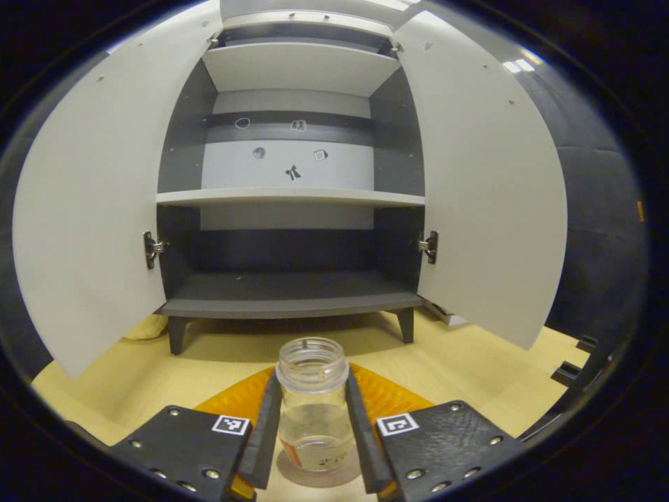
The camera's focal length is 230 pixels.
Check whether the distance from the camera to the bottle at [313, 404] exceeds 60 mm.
yes
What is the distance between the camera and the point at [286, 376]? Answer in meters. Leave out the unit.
0.099
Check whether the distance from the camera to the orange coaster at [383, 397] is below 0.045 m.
no
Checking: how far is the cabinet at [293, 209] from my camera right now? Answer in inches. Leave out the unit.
23.2
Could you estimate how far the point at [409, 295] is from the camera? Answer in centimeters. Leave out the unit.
43.6
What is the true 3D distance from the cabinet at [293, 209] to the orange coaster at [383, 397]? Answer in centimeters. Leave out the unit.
56.2
